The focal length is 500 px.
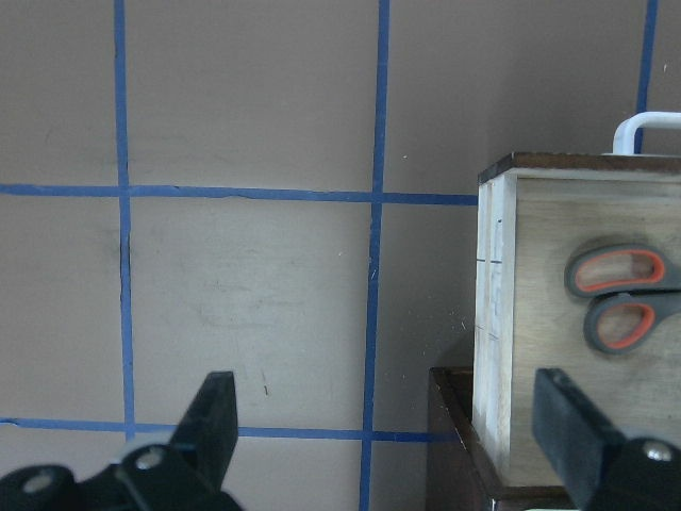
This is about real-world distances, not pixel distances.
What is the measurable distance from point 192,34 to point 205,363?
30.6cm

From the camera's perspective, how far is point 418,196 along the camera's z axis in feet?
1.517

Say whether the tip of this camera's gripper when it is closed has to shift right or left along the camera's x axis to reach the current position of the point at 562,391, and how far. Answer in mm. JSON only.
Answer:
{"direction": "right", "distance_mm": 42}

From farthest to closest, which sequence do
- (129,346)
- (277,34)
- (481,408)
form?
(129,346) → (277,34) → (481,408)

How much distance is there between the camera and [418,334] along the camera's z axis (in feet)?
1.570

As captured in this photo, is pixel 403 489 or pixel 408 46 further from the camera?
pixel 403 489

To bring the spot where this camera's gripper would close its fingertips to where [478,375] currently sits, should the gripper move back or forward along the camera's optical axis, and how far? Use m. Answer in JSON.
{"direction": "forward", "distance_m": 0.198}

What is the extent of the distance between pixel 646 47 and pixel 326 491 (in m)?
0.518

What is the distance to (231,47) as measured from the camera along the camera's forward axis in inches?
17.60

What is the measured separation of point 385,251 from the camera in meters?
0.469

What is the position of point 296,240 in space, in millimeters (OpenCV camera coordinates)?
(-49, -13, 468)

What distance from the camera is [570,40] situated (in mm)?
446

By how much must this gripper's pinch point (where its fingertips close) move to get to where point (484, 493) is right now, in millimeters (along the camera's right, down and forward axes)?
(67, 100, 129)

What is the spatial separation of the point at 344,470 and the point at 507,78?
405mm

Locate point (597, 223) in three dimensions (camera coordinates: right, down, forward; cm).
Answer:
(17.7, -2.2, 35.4)

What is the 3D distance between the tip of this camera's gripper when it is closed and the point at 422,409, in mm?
353

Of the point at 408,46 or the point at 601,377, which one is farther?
the point at 408,46

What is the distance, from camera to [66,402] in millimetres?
489

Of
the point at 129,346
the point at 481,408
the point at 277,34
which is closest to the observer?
the point at 481,408

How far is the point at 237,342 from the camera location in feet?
1.576

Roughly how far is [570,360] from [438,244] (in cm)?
15.8

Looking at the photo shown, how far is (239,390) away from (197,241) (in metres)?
0.151

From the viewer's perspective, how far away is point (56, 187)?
46.3cm

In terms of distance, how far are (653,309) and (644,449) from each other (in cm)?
30.4

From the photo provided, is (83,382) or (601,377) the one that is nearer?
(601,377)

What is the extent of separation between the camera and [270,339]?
1.574ft

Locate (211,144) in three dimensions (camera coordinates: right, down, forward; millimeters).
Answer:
(-127, -101, 458)
